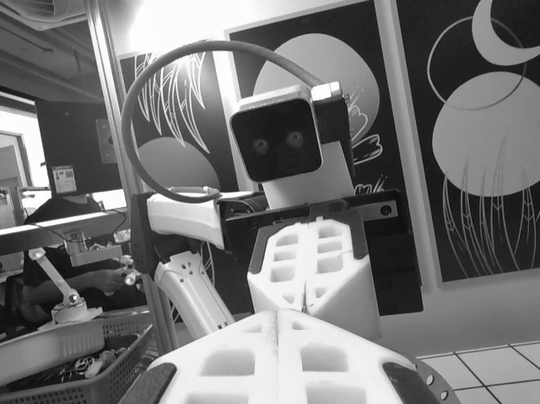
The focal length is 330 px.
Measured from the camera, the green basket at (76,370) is 61.8 centimetres away.
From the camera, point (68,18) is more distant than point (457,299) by 183.7 centimetres.
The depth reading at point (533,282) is 68.4 centimetres.
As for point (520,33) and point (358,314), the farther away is point (520,33).
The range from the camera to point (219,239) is 35.9 centimetres.
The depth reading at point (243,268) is 19.5 centimetres.
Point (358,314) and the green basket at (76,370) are 68.9 centimetres apart.
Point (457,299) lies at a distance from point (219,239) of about 58.5 centimetres.
